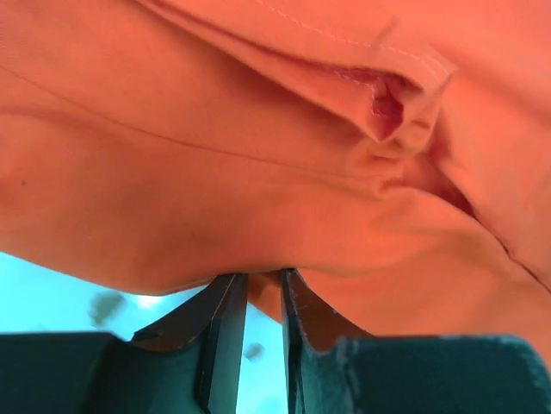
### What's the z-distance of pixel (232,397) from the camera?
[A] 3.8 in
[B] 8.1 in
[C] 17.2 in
A

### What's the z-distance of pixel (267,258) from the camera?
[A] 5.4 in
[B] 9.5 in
A

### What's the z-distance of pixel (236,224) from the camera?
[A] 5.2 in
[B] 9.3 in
A

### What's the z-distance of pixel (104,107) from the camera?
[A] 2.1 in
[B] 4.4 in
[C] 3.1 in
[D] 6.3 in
B

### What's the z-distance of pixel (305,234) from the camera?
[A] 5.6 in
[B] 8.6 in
A

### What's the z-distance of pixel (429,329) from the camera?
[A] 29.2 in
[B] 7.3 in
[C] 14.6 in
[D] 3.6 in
B

